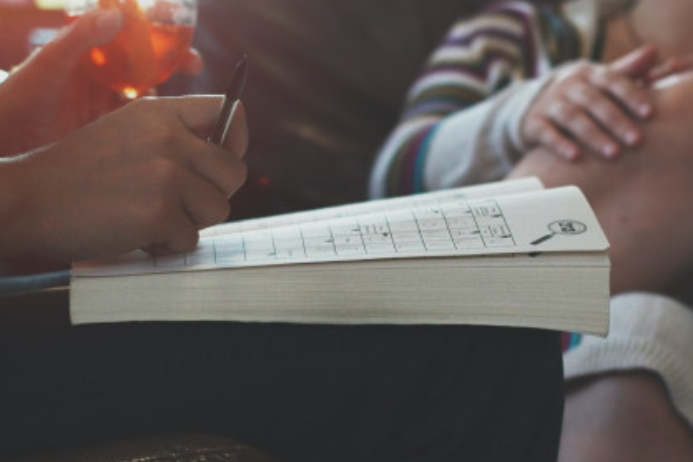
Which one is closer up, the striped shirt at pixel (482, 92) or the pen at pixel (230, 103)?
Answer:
the pen
